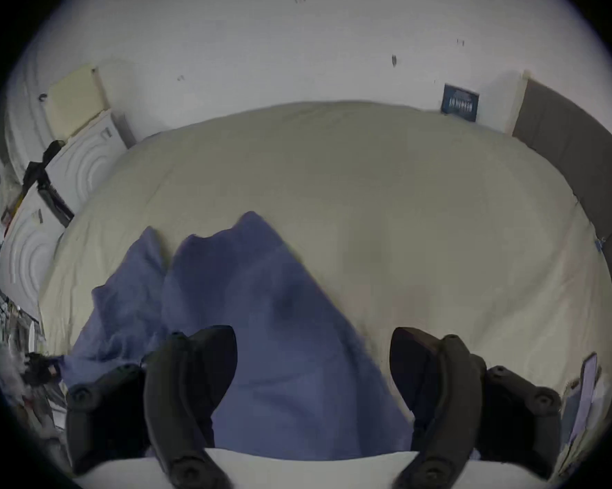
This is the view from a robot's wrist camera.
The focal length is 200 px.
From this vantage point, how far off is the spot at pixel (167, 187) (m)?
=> 0.377
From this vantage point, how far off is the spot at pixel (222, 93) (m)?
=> 0.678
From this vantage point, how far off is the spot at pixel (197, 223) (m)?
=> 0.279
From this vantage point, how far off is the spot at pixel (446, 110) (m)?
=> 0.541
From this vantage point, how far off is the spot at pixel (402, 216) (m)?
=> 0.234
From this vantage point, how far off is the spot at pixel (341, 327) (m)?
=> 0.165
